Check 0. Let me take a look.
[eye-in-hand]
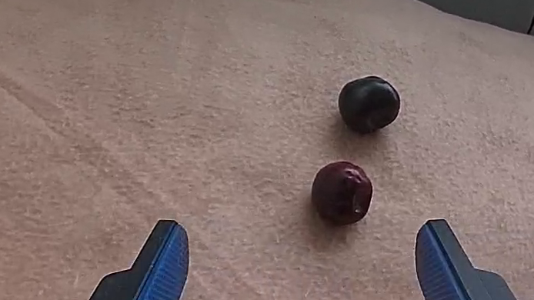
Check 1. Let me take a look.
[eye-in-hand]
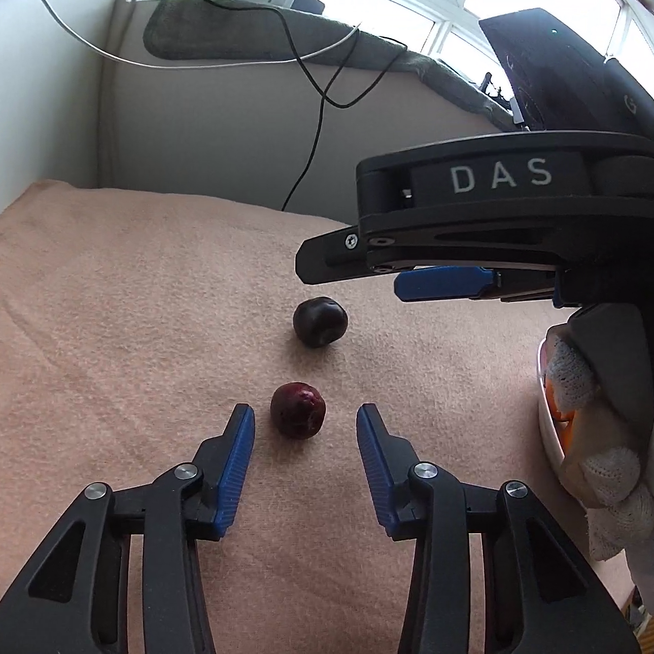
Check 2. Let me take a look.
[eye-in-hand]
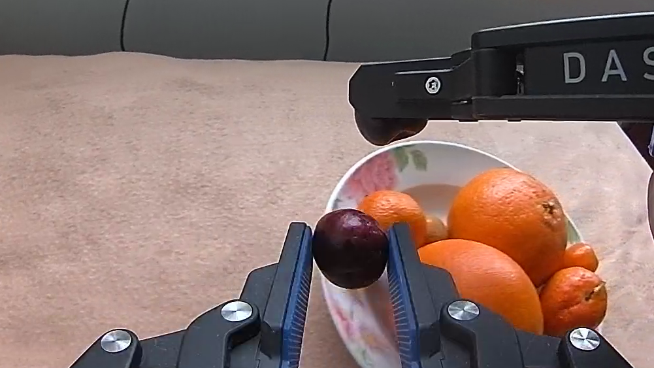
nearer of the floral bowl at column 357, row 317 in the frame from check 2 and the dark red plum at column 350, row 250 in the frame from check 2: The dark red plum
